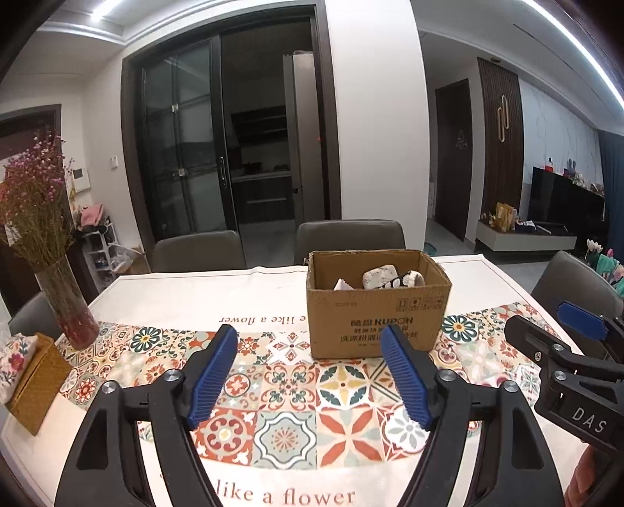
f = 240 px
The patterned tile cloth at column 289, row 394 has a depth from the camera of 13.9in.
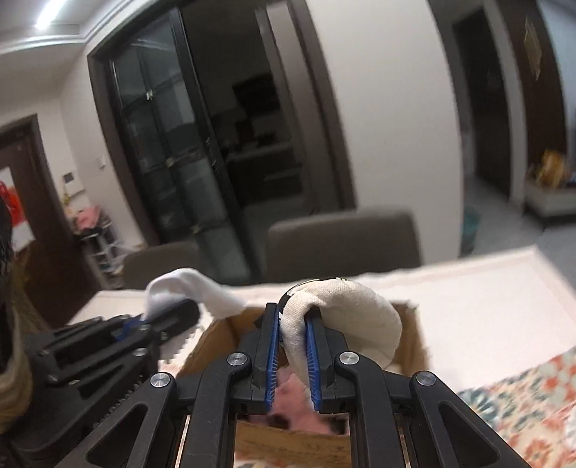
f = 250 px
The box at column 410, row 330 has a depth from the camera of 8.4in.
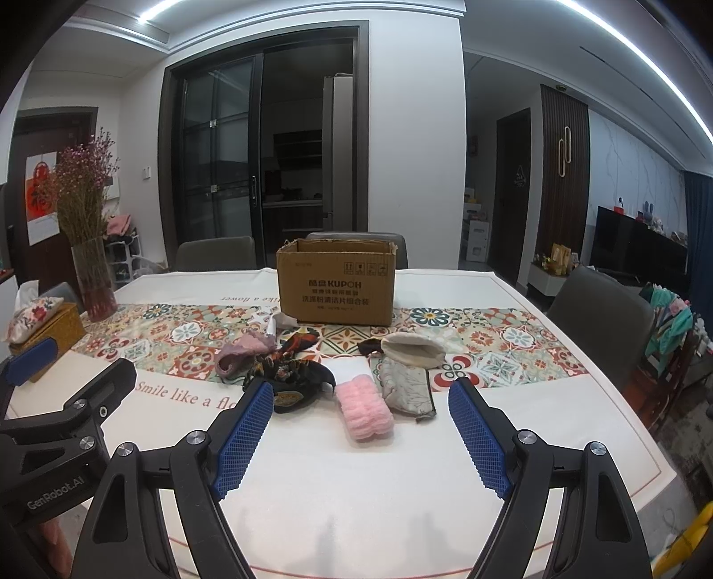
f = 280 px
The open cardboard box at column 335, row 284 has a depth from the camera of 21.0in.
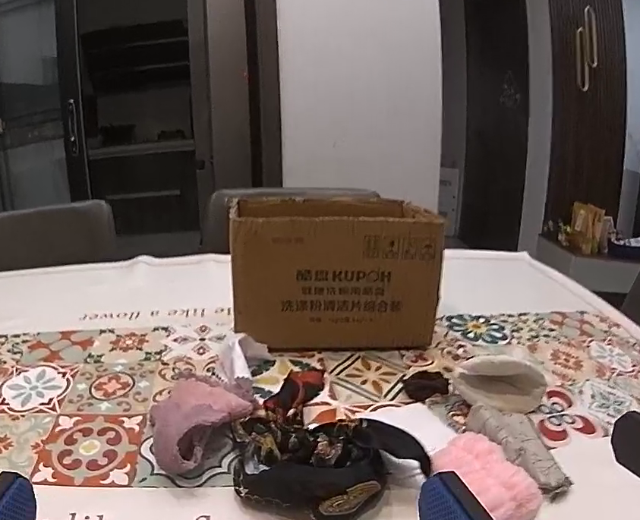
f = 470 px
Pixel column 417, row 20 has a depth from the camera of 61.0in.
